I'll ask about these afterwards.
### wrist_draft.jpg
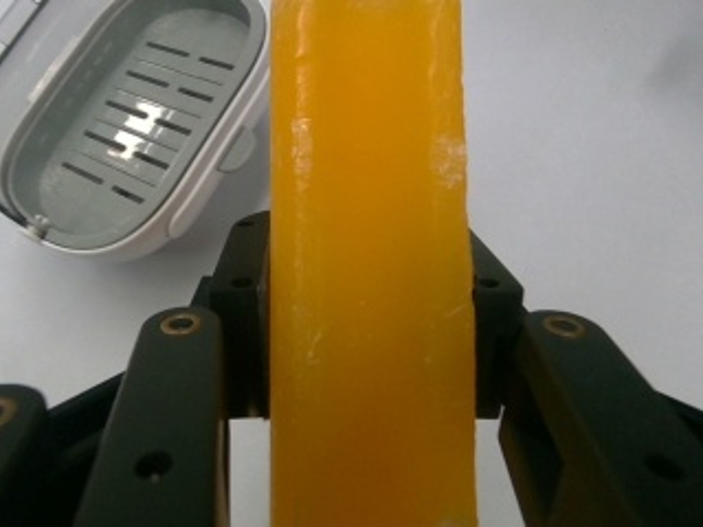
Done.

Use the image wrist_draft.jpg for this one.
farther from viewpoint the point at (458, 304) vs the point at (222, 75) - the point at (222, 75)
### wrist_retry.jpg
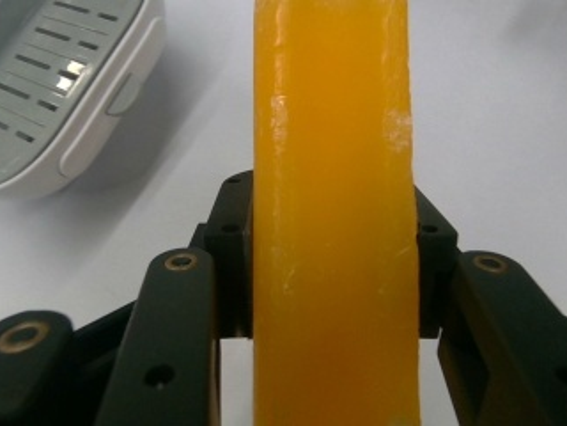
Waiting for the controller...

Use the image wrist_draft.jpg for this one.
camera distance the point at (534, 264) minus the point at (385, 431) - 15.1cm
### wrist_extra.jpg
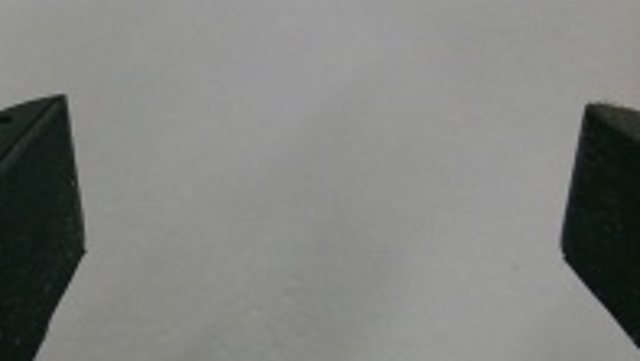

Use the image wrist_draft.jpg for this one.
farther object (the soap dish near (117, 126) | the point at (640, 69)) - the point at (640, 69)
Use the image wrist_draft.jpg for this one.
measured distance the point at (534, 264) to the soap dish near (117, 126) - 19.3cm
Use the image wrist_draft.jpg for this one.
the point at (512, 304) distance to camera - 8.2cm
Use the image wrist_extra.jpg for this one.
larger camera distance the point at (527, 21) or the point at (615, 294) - the point at (527, 21)
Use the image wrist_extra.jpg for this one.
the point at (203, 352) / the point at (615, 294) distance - 9.7cm
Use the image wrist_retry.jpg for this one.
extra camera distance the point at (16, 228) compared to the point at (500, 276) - 12.3cm
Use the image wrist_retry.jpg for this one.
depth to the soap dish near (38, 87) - 17.5cm
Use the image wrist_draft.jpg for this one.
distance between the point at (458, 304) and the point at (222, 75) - 16.1cm
